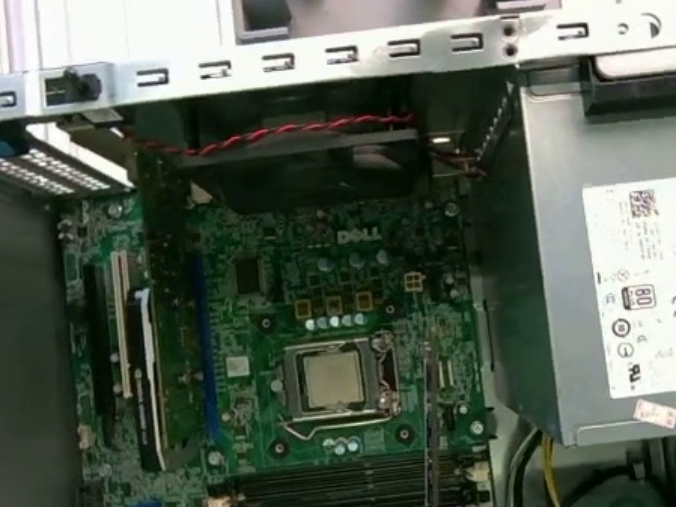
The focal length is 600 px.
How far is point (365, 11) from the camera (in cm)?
37.6
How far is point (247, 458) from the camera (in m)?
0.354
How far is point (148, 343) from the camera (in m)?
0.287
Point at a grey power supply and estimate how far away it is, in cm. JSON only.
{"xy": [627, 283], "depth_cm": 21.8}
